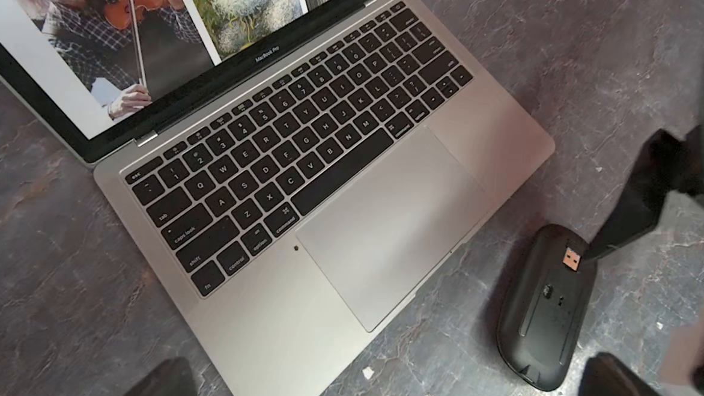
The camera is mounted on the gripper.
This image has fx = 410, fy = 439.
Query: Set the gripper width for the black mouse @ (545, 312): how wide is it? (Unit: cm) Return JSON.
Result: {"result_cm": 5.7}
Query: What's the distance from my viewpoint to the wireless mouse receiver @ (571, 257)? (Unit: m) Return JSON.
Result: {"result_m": 0.308}
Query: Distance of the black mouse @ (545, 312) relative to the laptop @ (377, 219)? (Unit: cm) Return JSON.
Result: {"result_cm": 13.5}
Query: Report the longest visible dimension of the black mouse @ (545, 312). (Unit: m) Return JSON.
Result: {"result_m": 0.109}
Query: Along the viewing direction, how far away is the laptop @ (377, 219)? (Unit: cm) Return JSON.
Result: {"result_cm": 30.9}
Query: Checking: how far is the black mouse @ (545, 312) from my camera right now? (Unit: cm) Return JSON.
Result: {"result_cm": 28.6}
